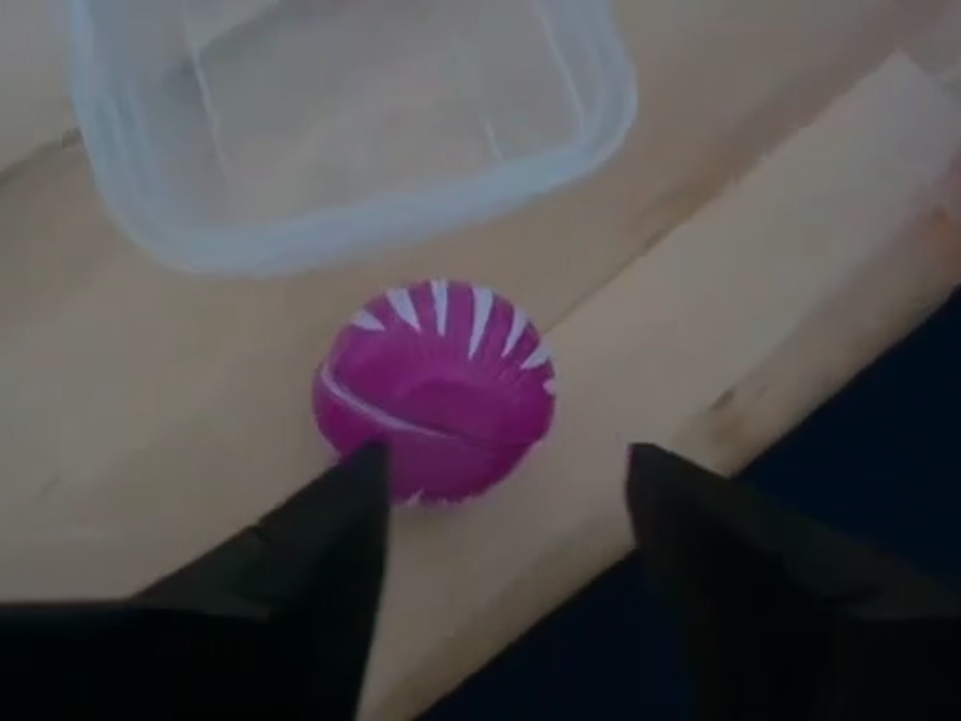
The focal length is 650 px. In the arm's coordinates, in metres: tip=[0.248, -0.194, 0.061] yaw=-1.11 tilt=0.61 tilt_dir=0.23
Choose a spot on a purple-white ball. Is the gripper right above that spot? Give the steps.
Purple-white ball: pixel (431, 391)
Going straight down, the gripper lands at: (469, 491)
Error right in the picture ~ -0.010 m
Error up in the picture ~ 0.021 m
Picture right, in the arm's axes = (cos(yaw), sin(yaw)) = (cos(-1.11), sin(-1.11)) = (0.445, -0.896)
Picture up, in the arm's axes = (-sin(yaw), cos(yaw)) = (0.896, 0.445)
Move = error right * picture right + error up * picture up = -0.010 * (0.445, -0.896) + 0.021 * (0.896, 0.445) = (0.014, 0.018) m
New position = tip + move = (0.248, -0.194) + (0.014, 0.018) = (0.262, -0.176) m
Distance to move = sqrt(0.014**2 + 0.018**2) = 0.023 m
Lined up (within 0.02 m)? 0.023 >= 0.02, so no
